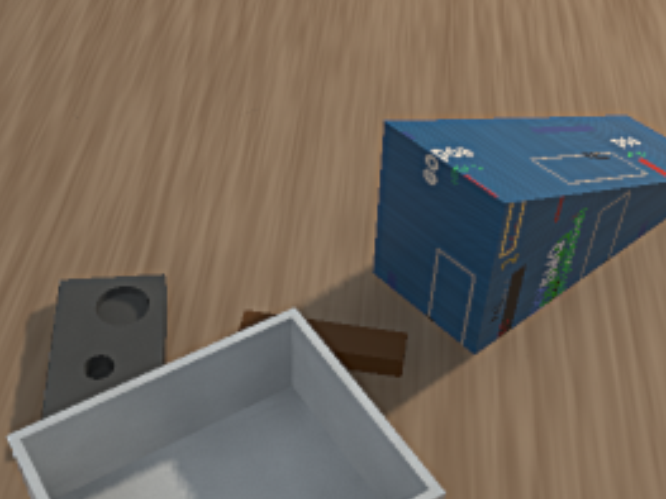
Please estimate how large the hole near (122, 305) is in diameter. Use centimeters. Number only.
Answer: 2
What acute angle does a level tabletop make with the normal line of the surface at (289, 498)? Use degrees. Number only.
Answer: 90
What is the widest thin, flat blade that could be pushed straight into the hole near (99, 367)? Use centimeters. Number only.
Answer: 1
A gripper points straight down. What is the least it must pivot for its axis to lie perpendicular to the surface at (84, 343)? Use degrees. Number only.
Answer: 1
